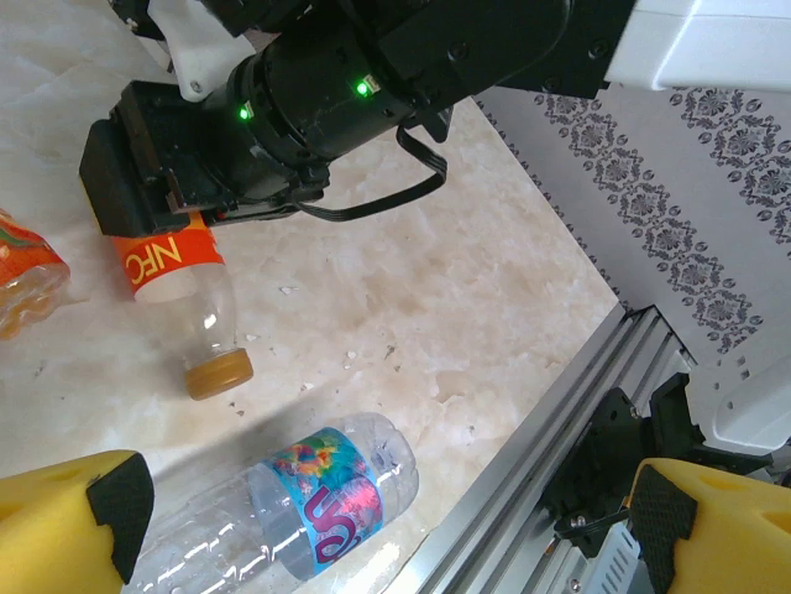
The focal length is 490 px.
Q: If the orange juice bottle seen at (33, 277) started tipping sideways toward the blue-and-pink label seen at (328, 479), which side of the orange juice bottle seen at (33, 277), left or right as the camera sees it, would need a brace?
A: right
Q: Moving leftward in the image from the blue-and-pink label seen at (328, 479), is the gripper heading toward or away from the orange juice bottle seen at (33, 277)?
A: toward
